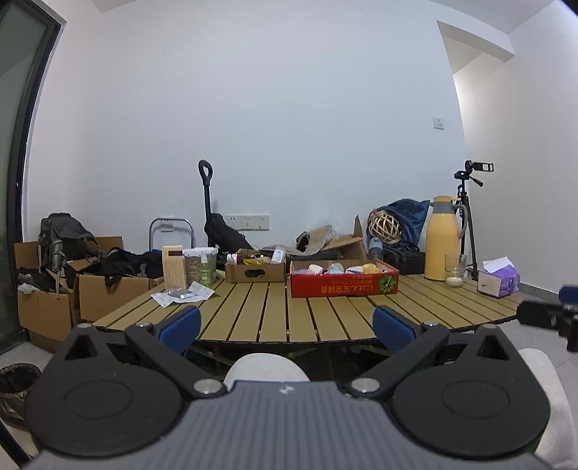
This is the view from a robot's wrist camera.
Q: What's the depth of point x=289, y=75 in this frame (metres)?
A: 1.50
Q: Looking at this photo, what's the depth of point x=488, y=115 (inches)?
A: 82
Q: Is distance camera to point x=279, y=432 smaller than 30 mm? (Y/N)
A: N
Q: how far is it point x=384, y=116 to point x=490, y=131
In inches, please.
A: 66
